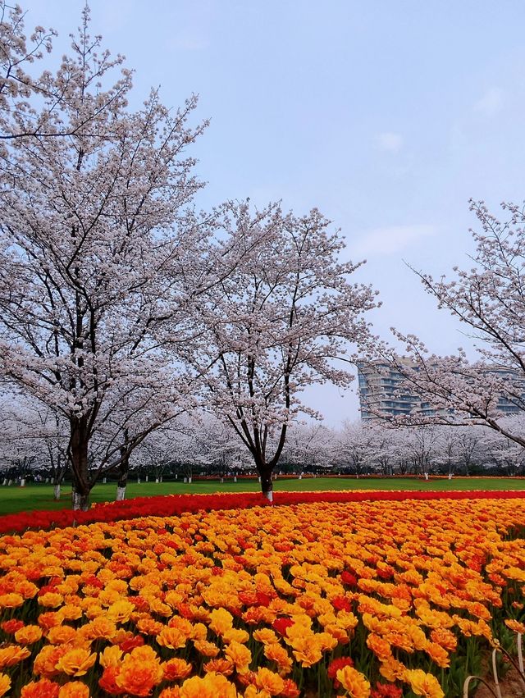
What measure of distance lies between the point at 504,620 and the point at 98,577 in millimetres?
3105

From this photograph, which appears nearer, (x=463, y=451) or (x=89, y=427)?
(x=89, y=427)

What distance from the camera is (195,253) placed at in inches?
432

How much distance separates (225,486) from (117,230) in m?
27.8

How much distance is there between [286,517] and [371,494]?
22.0ft

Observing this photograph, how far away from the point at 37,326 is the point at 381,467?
64.9 metres

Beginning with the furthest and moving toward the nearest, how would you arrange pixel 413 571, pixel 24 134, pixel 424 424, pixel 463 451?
pixel 463 451, pixel 424 424, pixel 24 134, pixel 413 571

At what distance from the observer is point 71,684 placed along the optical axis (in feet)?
4.91

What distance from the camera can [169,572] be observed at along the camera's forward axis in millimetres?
3078

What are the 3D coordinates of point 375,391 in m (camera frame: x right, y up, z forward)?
(3.76, -1.42, 14.07)

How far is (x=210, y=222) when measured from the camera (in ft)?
36.5

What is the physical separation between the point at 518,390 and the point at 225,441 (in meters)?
41.5

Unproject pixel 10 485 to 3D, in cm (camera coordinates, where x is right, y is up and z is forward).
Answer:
(-2507, -1353, 4194)

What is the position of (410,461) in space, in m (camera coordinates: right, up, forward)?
(23.07, -17.51, 65.75)

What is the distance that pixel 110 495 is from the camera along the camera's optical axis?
24.0 m

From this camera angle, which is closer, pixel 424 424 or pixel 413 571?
pixel 413 571

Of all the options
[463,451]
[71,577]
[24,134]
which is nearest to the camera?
[71,577]

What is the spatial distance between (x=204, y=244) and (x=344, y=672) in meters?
10.7

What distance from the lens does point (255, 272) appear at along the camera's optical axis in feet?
44.2

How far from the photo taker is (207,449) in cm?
5303

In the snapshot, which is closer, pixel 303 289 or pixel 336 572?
pixel 336 572

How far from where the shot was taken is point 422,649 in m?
2.25

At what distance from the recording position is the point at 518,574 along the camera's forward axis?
3.48 m
